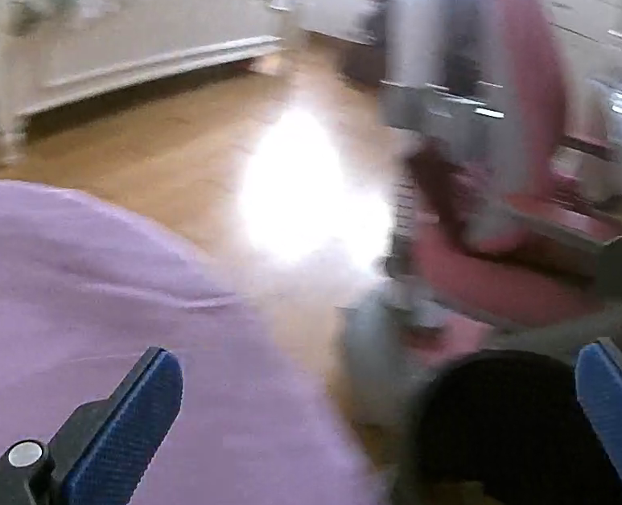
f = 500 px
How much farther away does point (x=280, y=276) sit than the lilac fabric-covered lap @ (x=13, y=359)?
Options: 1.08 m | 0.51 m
1.08 m
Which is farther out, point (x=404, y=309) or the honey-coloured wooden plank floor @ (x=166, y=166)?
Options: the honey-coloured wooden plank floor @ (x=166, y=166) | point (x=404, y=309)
the honey-coloured wooden plank floor @ (x=166, y=166)
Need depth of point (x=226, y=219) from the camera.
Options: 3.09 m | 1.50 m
1.50 m
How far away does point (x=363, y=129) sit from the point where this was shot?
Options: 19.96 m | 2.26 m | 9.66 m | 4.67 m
2.26 m
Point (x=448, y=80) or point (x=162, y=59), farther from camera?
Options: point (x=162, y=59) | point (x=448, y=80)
point (x=162, y=59)
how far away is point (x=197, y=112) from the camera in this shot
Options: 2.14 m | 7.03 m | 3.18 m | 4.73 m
2.14 m
